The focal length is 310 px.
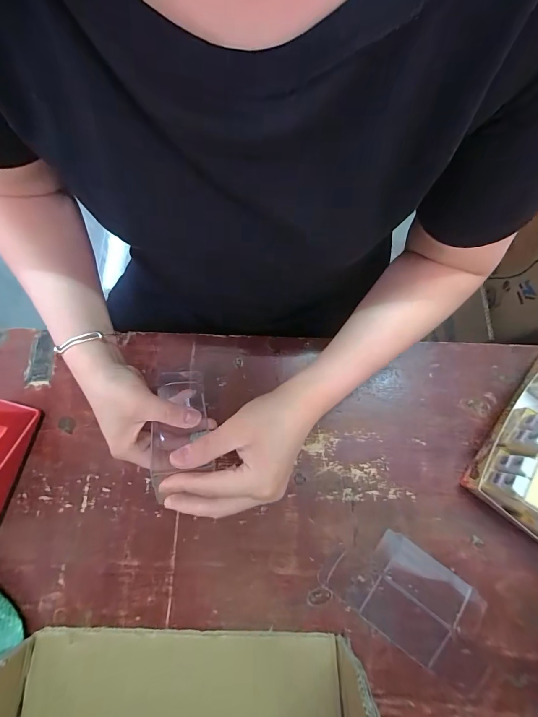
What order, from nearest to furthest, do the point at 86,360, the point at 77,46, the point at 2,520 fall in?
1. the point at 77,46
2. the point at 86,360
3. the point at 2,520

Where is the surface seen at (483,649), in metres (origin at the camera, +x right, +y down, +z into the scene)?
(0.221, 0.300, 0.323)

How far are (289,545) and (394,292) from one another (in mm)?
299

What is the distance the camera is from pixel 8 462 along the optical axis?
1.175 ft

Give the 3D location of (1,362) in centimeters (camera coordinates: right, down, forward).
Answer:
(-34.7, 0.5, 40.8)

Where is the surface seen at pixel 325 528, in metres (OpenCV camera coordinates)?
(0.065, 0.195, 0.360)

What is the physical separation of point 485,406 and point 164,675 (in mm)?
517

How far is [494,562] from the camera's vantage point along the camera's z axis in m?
0.34

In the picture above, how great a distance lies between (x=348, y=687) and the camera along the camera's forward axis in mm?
316

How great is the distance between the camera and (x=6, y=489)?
0.36m

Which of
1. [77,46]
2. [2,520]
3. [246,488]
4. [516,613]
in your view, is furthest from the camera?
[2,520]

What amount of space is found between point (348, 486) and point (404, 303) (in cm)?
21.9

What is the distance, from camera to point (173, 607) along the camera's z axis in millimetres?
348

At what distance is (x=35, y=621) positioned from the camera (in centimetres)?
34.7

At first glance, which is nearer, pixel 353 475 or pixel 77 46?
pixel 77 46

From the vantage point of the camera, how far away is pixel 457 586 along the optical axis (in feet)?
1.11

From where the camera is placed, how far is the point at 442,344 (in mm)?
403

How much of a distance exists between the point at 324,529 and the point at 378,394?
0.561 feet

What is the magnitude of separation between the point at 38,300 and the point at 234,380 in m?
0.22

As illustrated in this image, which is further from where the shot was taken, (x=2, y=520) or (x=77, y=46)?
(x=2, y=520)

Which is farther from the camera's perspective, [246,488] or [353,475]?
[353,475]

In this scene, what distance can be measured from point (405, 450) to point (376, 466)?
0.04 metres

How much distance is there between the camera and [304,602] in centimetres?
34.4
